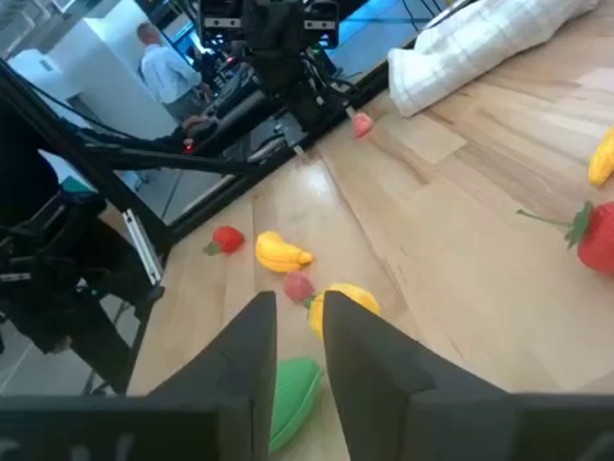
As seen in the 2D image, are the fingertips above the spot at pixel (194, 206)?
no

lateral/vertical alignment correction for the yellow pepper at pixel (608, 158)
22.0 cm right; 0.6 cm up

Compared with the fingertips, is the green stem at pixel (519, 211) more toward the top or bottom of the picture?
top

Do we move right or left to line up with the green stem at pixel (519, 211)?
right

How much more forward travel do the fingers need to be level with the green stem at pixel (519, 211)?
19.6 cm

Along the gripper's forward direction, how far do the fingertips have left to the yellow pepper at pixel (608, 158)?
18.1 cm

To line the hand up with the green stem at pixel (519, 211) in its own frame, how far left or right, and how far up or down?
17.8 cm right; 3.7 cm down

